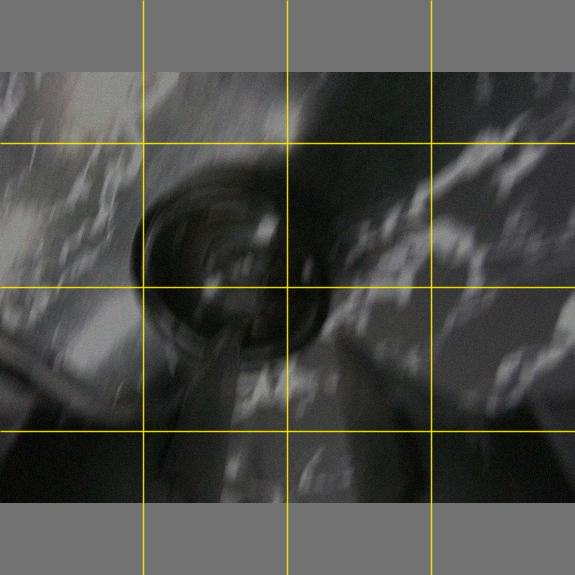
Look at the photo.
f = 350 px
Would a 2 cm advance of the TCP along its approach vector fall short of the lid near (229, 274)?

yes

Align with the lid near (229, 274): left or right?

left

